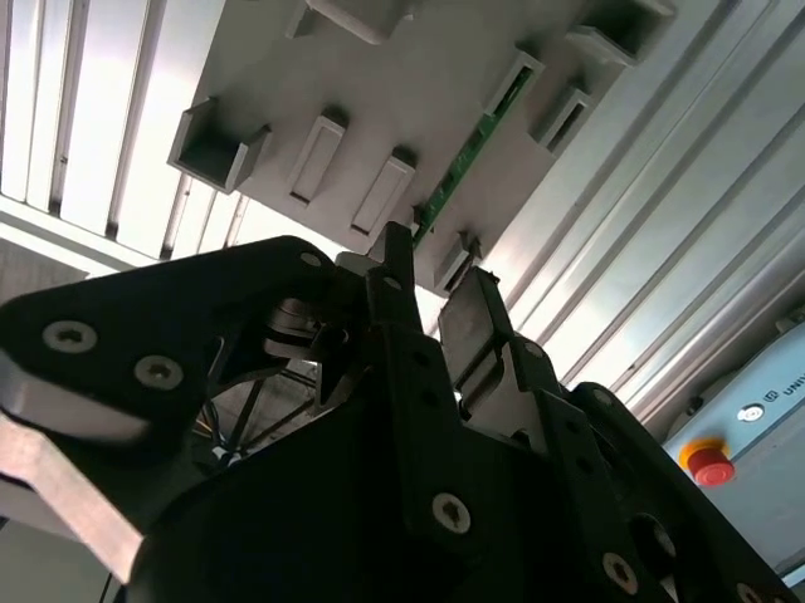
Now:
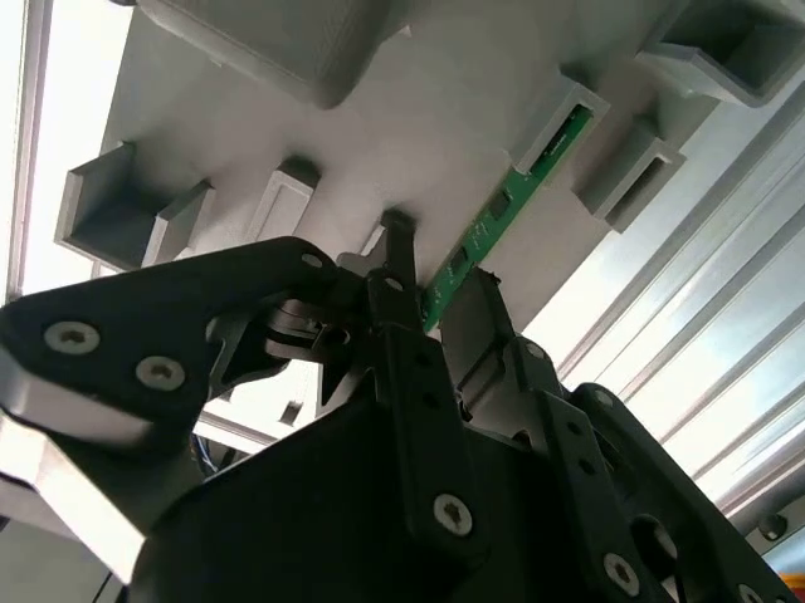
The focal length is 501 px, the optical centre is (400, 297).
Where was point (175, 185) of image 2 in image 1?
[242, 130]
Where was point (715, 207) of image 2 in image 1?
[630, 146]
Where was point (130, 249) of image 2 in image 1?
[218, 172]
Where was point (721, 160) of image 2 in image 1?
[631, 110]
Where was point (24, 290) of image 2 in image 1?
[120, 216]
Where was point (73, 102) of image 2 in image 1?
[174, 69]
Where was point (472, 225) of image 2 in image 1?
[456, 157]
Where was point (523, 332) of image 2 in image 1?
[496, 245]
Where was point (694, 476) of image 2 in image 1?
[634, 370]
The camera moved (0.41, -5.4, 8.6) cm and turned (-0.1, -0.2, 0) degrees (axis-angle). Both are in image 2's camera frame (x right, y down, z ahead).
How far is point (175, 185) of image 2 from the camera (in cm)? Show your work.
Same point in image 1: (242, 130)
Lens distortion: small
Without the rotation = (242, 130) rotated by (0.1, 0.2, 0) degrees = (244, 129)
Parallax in x = 244 - 175 = 69 px
Pixels from centre = 244 - 400 = -156 px
Depth = (focal length * move right - pixels from centre * move ahead) / parallax = (501 * 0.41 - (-156) * 8.6) / 69 = (205.41 - (-1341.6)) / 69 = 1547.01 / 69 = 22.4 cm
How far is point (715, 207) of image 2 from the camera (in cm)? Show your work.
Same point in image 1: (630, 146)
Lens distortion: small
Without the rotation = (630, 146) rotated by (0.1, 0.2, 0) degrees = (632, 145)
Parallax in x = 632 - 715 = -83 px
Pixels from centre = 632 - 400 = 232 px
Depth = (focal length * move right - pixels from centre * move ahead) / parallax = (501 * 0.41 - 232 * 8.6) / (-83) = (205.41 - 1995.2) / (-83) = -1789.79 / (-83) = 21.6 cm
